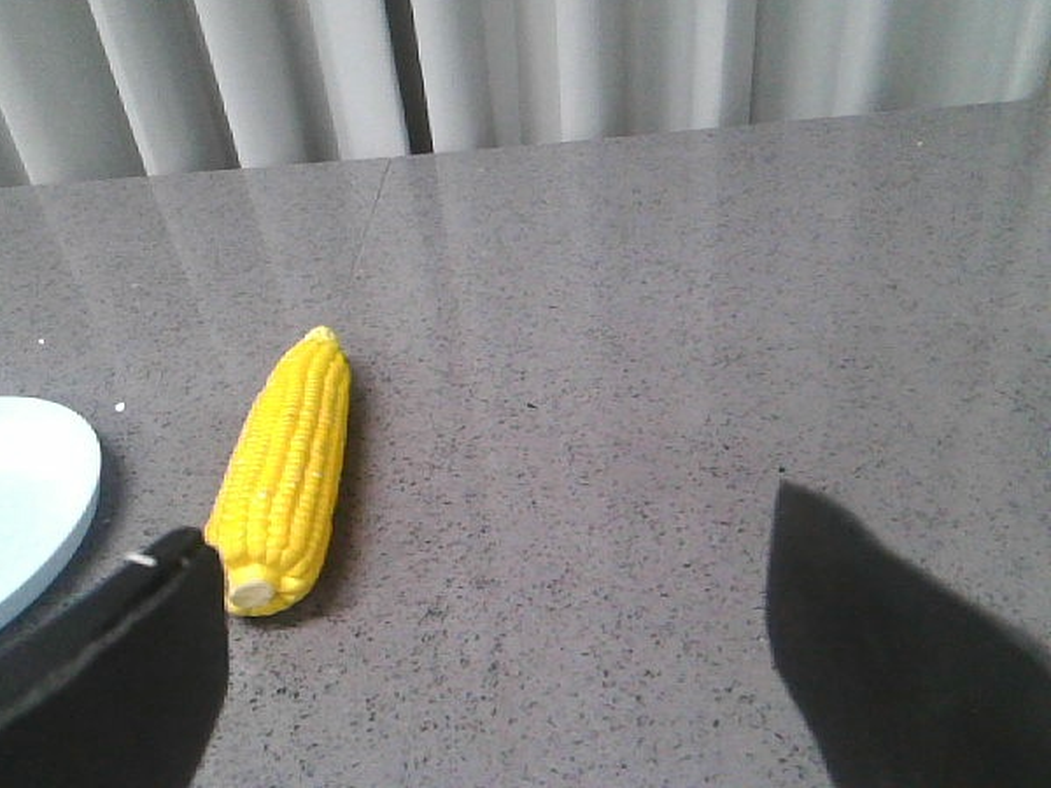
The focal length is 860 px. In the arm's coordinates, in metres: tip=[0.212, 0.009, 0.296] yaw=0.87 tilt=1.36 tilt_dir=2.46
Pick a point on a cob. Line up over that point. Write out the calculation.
Cob: pixel (270, 520)
Where the gripper would land: below the image
Offset right in the image ≈ -0.108 m
Offset up in the image ≈ 0.165 m
Image right, in the arm's axes = (cos(yaw), sin(yaw)) = (cos(0.87), sin(0.87)) = (0.645, 0.764)
Image up, in the arm's axes = (-sin(yaw), cos(yaw)) = (-0.764, 0.645)
Move = offset right × image right + offset up × image up = -0.108 × (0.645, 0.764) + 0.165 × (-0.764, 0.645) = (-0.196, 0.024) m
Goal = tip + move = (0.212, 0.009) + (-0.196, 0.024) = (0.016, 0.033) m
Distance to move = √((-0.196)² + 0.024²) = 0.197 m
Already lined up (within 0.02 m)? 0.197 ≥ 0.02, so no
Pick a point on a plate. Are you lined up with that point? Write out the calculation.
Plate: pixel (13, 459)
Where the gripper would land: below the image
Offset right in the image ≈ -0.273 m
Offset up in the image ≈ 0.264 m
Image right, in the arm's axes = (cos(yaw), sin(yaw)) = (cos(0.87), sin(0.87)) = (0.645, 0.764)
Image up, in the arm's axes = (-sin(yaw), cos(yaw)) = (-0.764, 0.645)
Move = offset right × image right + offset up × image up = -0.273 × (0.645, 0.764) + 0.264 × (-0.764, 0.645) = (-0.378, -0.038) m
Goal = tip + move = (0.212, 0.009) + (-0.378, -0.038) = (-0.166, -0.029) m
Distance to move = √((-0.378)² + (-0.038)²) = 0.380 m
Lined up (within 0.02 m)? 0.380 ≥ 0.02, so no
